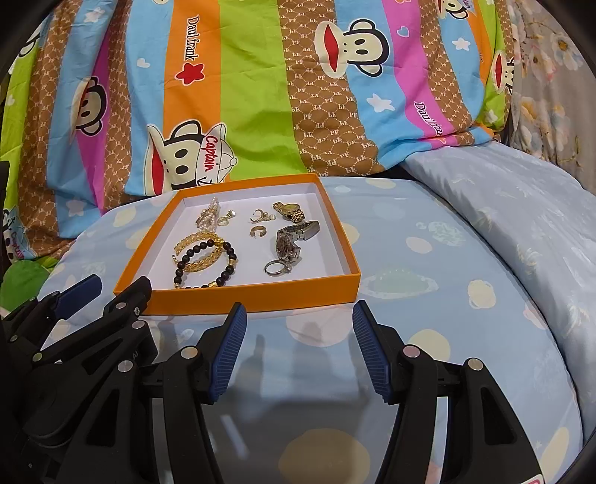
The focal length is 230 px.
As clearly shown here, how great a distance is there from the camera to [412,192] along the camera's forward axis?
33.0 cm

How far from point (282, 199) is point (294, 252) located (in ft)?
0.440

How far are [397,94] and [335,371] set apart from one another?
576 millimetres

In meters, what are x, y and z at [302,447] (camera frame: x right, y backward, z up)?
(0.002, -0.096, -0.111)

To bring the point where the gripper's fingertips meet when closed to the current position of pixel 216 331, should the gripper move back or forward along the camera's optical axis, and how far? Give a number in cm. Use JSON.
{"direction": "back", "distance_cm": 4.0}

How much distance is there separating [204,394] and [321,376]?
0.297 ft

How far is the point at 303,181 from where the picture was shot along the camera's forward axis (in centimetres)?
32.1

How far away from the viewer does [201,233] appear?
254 mm

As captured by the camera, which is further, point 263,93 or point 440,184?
point 263,93

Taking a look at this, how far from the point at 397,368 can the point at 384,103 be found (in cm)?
53.7

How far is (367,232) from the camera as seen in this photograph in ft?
0.819

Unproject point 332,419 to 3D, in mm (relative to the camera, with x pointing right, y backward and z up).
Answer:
(20, -109, -99)

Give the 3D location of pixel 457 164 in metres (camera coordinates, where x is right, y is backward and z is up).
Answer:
(0.291, -0.331, 0.160)

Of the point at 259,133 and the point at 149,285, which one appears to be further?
the point at 259,133

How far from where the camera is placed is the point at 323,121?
41.4 cm

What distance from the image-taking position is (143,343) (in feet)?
0.268

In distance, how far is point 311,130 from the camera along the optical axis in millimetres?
423

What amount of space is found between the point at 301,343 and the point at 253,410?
2.28 inches

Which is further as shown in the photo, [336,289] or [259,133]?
[259,133]

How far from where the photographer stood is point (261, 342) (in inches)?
6.02

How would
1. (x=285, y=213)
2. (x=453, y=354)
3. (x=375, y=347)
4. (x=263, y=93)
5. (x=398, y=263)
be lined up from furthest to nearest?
(x=263, y=93) > (x=285, y=213) > (x=398, y=263) > (x=453, y=354) > (x=375, y=347)

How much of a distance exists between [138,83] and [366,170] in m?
0.539

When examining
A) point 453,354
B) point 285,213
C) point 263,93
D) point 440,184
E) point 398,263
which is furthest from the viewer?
point 263,93

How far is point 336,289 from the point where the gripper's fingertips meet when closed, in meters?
0.045

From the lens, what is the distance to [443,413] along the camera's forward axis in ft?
0.318

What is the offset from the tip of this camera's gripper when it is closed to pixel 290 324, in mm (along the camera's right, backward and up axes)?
(-8, -35, -17)

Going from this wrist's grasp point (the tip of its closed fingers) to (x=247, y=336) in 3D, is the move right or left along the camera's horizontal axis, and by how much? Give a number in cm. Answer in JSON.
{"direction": "left", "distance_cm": 3.9}
